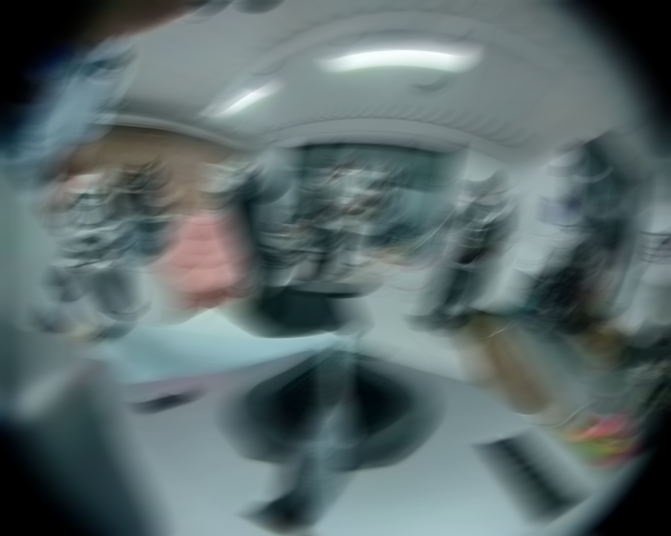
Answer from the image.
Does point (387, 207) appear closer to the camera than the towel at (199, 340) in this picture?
No
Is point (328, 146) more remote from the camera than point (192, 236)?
Yes
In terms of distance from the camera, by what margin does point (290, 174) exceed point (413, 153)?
Something like 3.8 feet.
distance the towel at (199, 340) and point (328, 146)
Just about 13.2 feet.
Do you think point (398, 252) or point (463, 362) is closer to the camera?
Point (463, 362), by the look of it.
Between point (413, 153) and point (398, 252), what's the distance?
approx 6.2 feet
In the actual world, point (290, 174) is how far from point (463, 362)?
It comes to 15.2 feet.
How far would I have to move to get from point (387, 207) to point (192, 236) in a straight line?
9.6 feet
